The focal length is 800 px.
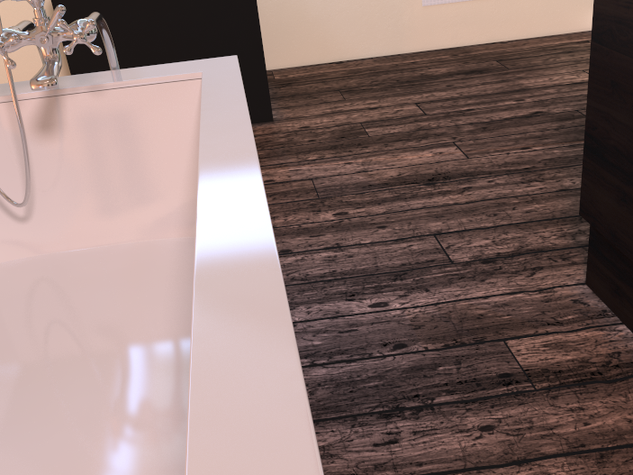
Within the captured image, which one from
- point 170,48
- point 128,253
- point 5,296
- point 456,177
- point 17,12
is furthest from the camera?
point 17,12

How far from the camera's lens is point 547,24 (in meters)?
4.88

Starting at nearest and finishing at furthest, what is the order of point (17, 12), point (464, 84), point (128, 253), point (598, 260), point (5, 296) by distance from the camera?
point (5, 296)
point (128, 253)
point (598, 260)
point (464, 84)
point (17, 12)

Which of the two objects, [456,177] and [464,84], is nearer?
[456,177]

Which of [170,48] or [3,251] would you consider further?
[170,48]

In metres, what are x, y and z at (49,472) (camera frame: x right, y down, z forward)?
(-0.40, 0.35, 1.17)

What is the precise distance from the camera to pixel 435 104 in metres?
3.79

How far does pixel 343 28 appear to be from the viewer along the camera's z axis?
4735 mm

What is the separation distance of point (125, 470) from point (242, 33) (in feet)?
8.92

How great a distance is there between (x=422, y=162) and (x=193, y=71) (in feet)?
4.64

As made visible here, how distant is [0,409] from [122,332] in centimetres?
27

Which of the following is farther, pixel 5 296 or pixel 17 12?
pixel 17 12

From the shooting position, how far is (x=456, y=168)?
9.78 ft

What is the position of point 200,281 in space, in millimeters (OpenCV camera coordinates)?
(-127, 48, 867)

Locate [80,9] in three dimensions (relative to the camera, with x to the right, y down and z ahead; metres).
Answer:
(-1.02, -0.99, 3.44)

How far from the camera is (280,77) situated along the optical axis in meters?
4.59

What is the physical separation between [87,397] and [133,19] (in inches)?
99.0

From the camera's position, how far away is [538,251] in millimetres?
2316

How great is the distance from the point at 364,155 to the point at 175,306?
1.75m

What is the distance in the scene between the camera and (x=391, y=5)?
186 inches

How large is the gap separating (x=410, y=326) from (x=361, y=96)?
223 cm

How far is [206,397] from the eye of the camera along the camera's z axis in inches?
26.6

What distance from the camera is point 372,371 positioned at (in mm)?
1844
